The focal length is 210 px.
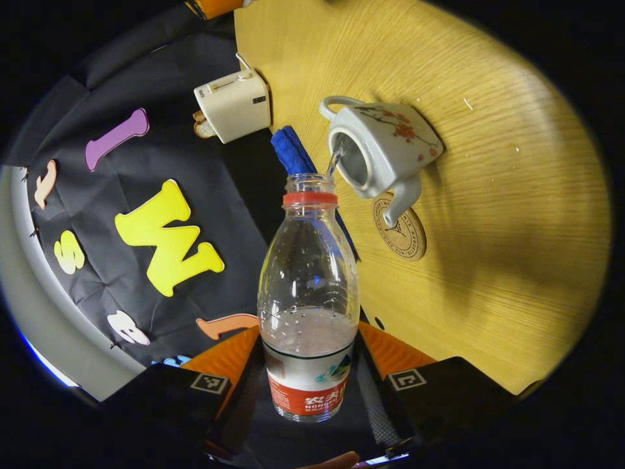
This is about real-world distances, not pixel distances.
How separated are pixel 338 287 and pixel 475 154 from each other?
0.444 ft

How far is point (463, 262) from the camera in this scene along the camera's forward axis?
0.164m

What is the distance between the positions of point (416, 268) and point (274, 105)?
478 mm

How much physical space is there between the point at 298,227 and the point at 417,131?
0.352 feet

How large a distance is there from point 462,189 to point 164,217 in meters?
0.679

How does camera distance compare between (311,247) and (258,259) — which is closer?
(311,247)

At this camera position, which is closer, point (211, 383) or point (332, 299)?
point (211, 383)

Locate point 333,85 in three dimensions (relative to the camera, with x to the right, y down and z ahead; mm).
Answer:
(26, -203, 189)

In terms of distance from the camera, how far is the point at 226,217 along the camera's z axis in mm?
545

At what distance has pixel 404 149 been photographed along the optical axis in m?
0.105

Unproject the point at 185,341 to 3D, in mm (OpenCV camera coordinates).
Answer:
(-520, 491, 626)

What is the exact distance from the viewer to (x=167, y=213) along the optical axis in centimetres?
50.9

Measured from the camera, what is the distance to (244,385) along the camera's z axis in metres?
0.062

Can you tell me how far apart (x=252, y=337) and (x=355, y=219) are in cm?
32.1

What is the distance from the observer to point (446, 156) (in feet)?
0.414

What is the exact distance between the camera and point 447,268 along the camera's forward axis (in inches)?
7.59

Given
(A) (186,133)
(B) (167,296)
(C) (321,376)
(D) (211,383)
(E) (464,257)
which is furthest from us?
(B) (167,296)

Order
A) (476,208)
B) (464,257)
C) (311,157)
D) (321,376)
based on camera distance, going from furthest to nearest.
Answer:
(311,157) → (464,257) → (476,208) → (321,376)

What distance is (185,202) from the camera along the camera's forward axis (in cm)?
51.4

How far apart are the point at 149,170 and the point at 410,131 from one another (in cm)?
67.6

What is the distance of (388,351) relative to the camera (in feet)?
0.285

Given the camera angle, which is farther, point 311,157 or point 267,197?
point 267,197

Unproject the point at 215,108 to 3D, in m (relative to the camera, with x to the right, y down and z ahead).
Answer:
(-0.184, -0.275, 0.296)
